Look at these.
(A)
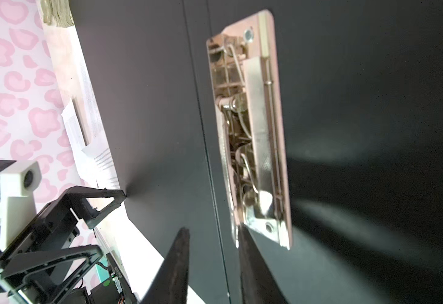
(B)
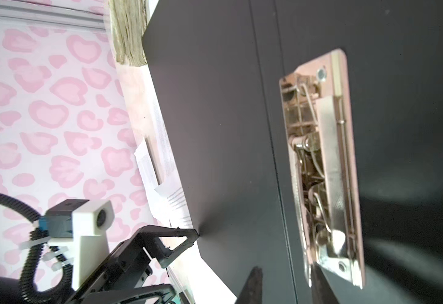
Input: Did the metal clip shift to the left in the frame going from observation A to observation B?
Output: No
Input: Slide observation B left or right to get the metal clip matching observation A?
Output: Left
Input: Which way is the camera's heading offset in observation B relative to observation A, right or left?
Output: Left
